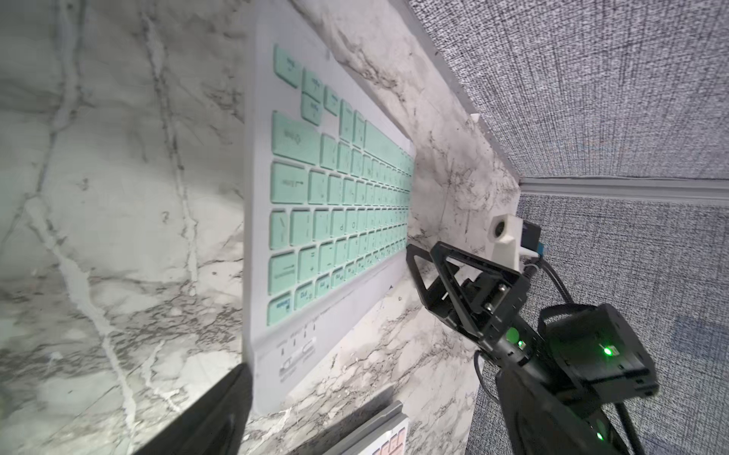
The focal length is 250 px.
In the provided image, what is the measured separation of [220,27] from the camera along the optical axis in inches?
6.02

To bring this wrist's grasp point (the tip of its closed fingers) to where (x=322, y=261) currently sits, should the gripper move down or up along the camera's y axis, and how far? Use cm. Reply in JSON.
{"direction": "up", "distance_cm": 3.5}

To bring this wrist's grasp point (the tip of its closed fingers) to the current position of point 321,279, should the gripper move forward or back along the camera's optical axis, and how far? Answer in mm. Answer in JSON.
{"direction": "forward", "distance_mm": 52}

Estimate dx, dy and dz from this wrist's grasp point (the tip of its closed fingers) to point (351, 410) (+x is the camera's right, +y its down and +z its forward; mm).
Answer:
(-26, 145, 202)

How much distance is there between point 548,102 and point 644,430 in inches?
25.54

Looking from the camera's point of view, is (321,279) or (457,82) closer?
(321,279)

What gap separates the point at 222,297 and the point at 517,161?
652 mm

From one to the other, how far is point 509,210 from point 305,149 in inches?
23.82

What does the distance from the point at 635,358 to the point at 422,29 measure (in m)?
0.364

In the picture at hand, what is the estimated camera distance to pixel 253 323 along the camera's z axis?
0.317 ft

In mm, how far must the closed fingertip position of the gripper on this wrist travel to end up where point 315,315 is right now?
60

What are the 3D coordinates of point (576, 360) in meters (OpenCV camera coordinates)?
(0.182, 0.107, 0.227)

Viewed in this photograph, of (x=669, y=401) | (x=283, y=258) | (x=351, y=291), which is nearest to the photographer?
(x=283, y=258)

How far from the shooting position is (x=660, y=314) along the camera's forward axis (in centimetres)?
52.7

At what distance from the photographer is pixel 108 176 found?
5.05 inches

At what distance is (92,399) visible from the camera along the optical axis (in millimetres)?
136

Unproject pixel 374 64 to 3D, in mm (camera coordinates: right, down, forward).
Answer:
(1, -150, 244)

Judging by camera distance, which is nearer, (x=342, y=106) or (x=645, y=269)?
(x=342, y=106)

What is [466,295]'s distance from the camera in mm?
230

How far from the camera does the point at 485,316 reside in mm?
242

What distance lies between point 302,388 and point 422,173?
0.261 meters

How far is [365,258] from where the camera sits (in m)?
0.217

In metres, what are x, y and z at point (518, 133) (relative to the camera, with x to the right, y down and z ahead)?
(0.284, -0.180, 0.496)

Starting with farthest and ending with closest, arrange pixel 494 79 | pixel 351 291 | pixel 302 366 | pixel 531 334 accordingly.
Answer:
1. pixel 494 79
2. pixel 531 334
3. pixel 351 291
4. pixel 302 366

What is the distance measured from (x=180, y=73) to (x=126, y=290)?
0.382 feet

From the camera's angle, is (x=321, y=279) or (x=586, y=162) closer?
(x=321, y=279)

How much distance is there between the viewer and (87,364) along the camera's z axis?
0.435 ft
